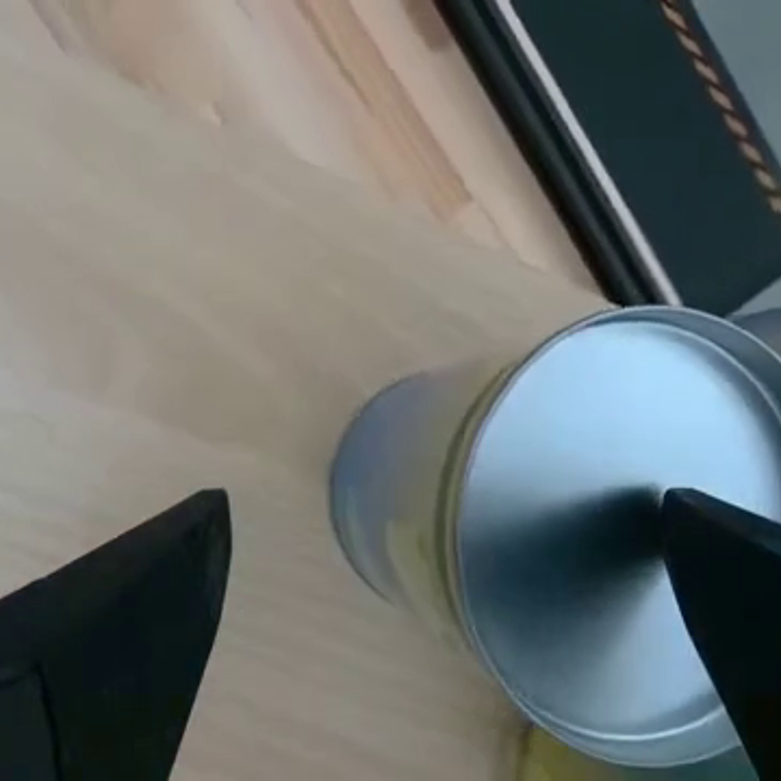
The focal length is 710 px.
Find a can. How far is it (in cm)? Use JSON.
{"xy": [513, 454], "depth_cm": 10.8}
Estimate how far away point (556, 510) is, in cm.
10.9
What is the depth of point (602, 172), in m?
0.358
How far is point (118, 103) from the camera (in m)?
0.181
